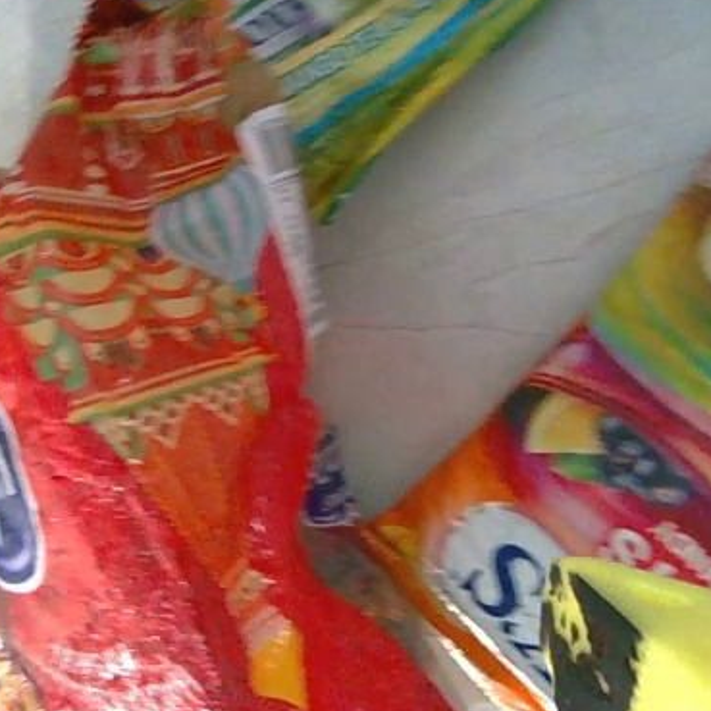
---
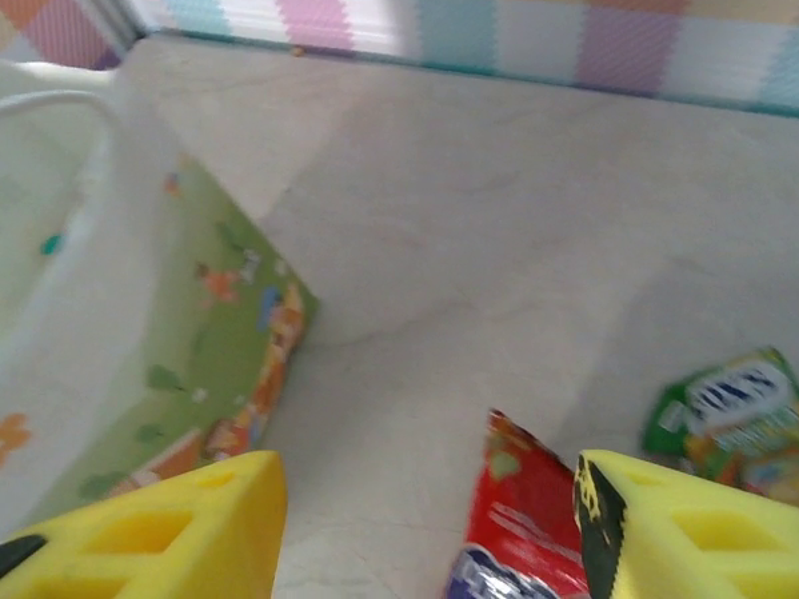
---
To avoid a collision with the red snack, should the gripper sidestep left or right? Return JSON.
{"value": "left"}
